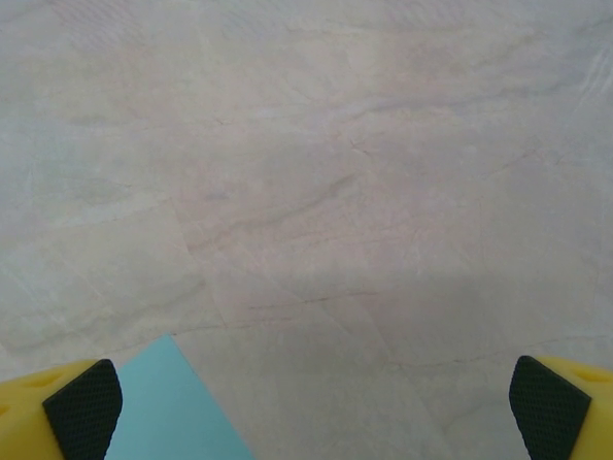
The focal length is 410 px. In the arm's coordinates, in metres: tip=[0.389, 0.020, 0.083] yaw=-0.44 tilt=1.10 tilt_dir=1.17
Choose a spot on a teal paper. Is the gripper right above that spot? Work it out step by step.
Teal paper: at (172, 428)
Spot straight below the gripper: (328, 436)
Offset right in the image ≈ -0.061 m
Offset up in the image ≈ 0.003 m
Image right, in the arm's axes = (cos(yaw), sin(yaw)) = (cos(-0.44), sin(-0.44)) = (0.905, -0.426)
Image up, in the arm's axes = (-sin(yaw), cos(yaw)) = (0.426, 0.905)
Move = offset right · image right + offset up · image up = -0.061 · (0.905, -0.426) + 0.003 · (0.426, 0.905) = (-0.054, 0.029) m
New position = tip + move = (0.389, 0.020) + (-0.054, 0.029) = (0.335, 0.049) m
Distance to move = √((-0.054)² + 0.029²) = 0.061 m
Lined up (within 0.02 m)? 0.061 ≥ 0.02, so no
